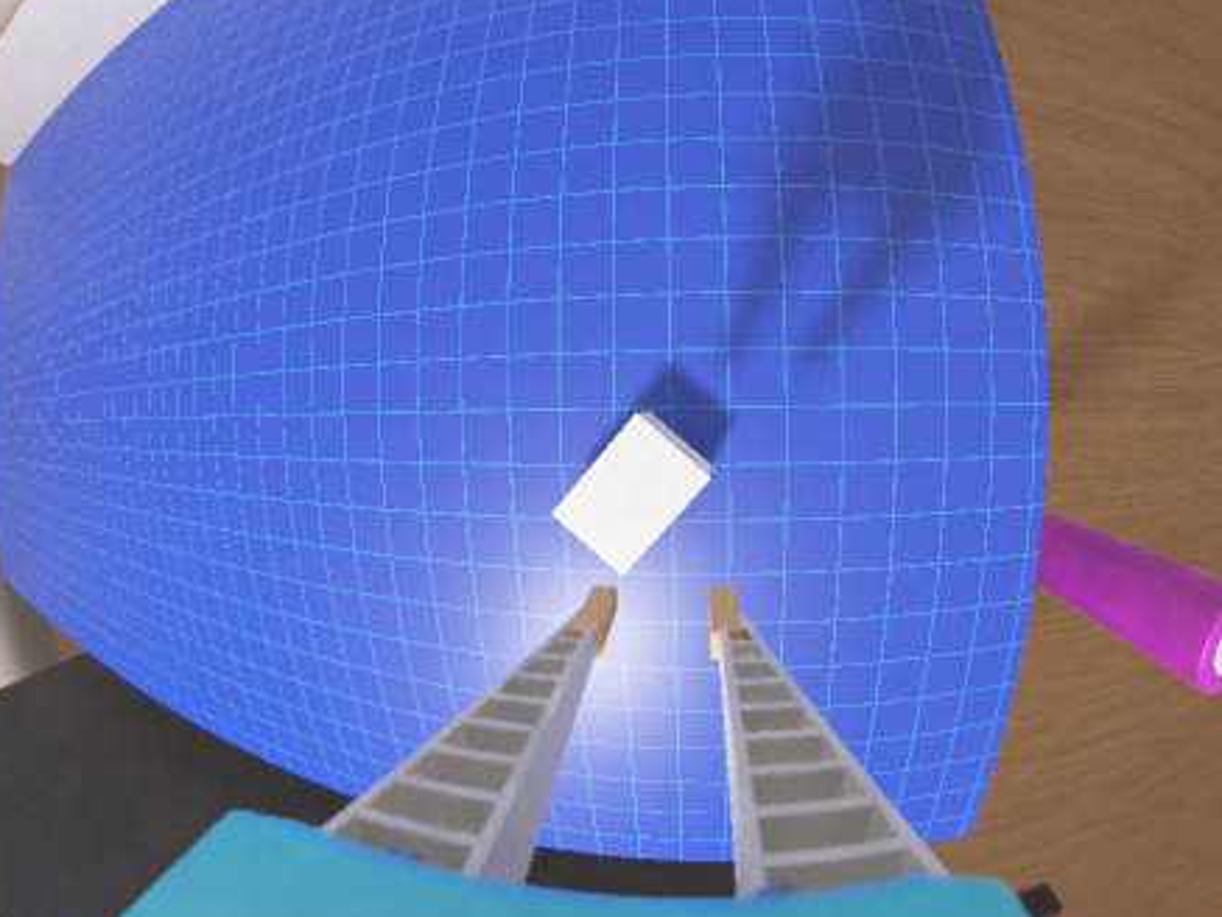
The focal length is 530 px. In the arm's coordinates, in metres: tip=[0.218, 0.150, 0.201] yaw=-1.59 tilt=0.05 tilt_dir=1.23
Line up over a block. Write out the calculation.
Block: pixel (633, 490)
Going straight down, the gripper lands at: (687, 513)
Error right in the picture ≈ -0.022 m
Error up in the picture ≈ 0.020 m
Picture right, in the arm's axes = (cos(yaw), sin(yaw)) = (cos(-1.59), sin(-1.59)) = (-0.019, -1.000)
Picture up, in the arm's axes = (-sin(yaw), cos(yaw)) = (1.000, -0.019)
Move = error right * picture right + error up * picture up = -0.022 * (-0.019, -1.000) + 0.020 * (1.000, -0.019) = (0.020, 0.022) m
Goal = tip + move = (0.218, 0.150) + (0.020, 0.022) = (0.238, 0.172) m
Length of the move = sqrt(0.020^2 + 0.022^2) = 0.030 m
Lined up before the move (within 0.02 m)? 0.030 >= 0.02, so no
